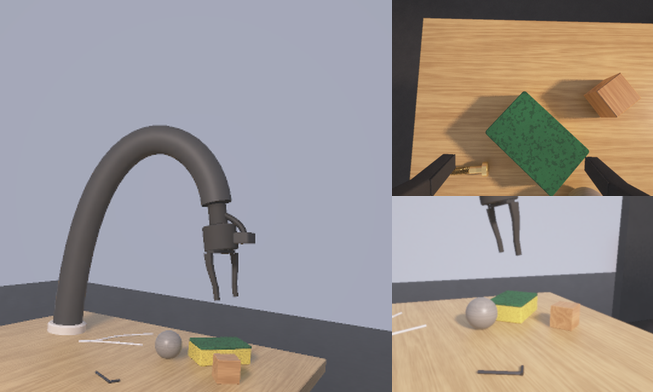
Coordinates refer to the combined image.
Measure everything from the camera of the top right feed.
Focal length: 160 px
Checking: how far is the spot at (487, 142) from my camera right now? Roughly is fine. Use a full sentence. The distance between the lens and the spot at (487, 142) is 236 mm.
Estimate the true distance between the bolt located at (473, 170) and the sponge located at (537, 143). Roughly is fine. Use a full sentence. The real-world distance between the bolt located at (473, 170) and the sponge located at (537, 143) is approximately 96 mm.
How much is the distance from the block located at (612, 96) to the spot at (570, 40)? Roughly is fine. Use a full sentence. Measured point to point, the block located at (612, 96) and the spot at (570, 40) are 111 mm apart.
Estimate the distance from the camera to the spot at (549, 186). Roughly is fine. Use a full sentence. Along the camera's viewing axis, the spot at (549, 186) is 195 mm out.
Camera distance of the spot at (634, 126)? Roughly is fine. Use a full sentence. Along the camera's viewing axis, the spot at (634, 126) is 245 mm out.
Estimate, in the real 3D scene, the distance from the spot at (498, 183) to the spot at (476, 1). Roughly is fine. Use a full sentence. As the crow flies, the spot at (498, 183) to the spot at (476, 1) is 1101 mm.
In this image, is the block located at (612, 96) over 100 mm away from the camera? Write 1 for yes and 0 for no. 1
